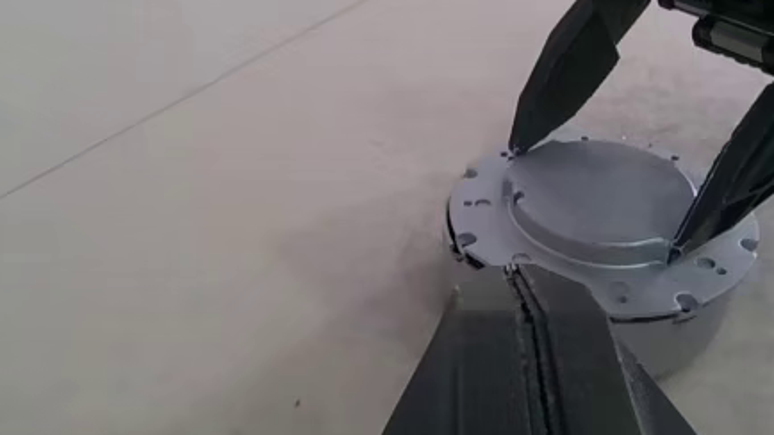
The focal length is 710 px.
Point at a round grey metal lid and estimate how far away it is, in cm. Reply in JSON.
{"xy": [585, 207], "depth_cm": 21.0}
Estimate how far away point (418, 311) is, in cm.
22.0
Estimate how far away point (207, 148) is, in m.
0.292
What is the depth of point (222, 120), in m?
0.310
